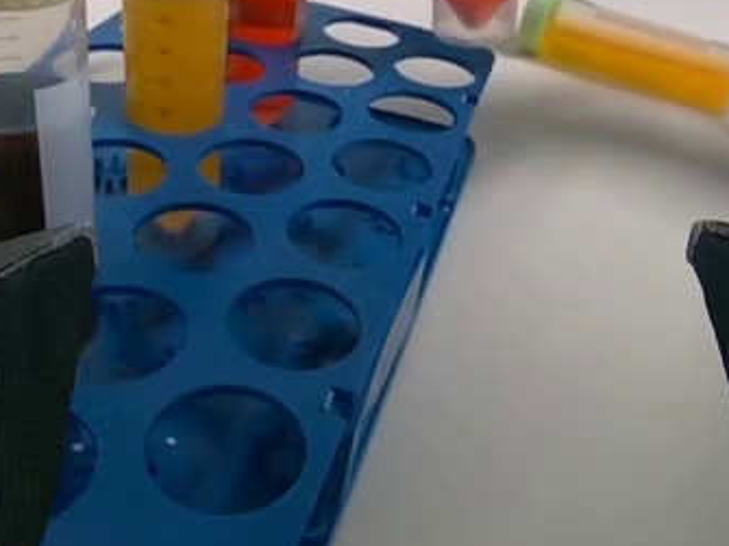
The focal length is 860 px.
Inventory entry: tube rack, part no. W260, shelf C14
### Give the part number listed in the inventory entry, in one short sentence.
The part number is W260.

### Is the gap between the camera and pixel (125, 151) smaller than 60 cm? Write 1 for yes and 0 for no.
1

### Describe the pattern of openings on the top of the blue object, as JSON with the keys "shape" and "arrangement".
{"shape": "round", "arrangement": "rows"}

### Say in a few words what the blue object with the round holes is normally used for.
Holding test tubes upright

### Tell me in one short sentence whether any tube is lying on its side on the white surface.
Yes, a tube with orange-yellow contents is lying on its side.

